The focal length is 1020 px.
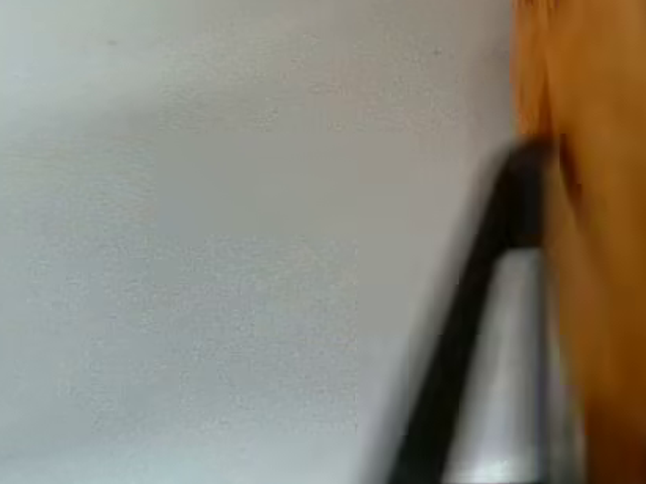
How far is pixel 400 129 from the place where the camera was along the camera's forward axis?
6.54 inches

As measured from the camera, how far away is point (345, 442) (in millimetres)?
201

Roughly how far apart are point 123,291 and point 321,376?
3.9cm

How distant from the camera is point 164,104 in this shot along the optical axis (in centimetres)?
15.5

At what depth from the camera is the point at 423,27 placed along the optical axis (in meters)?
0.16

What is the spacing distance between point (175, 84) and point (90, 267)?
0.03m

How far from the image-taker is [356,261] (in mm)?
178

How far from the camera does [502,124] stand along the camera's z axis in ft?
0.55

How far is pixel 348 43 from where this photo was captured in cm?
15.6

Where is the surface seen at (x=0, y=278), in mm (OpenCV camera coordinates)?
(-45, 5, 165)

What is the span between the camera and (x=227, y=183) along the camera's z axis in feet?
0.54

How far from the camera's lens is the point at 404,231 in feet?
0.58

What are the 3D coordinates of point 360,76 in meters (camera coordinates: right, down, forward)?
(0.006, -0.026, 0.159)

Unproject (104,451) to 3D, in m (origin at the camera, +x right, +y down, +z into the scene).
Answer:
(-0.035, 0.036, 0.188)
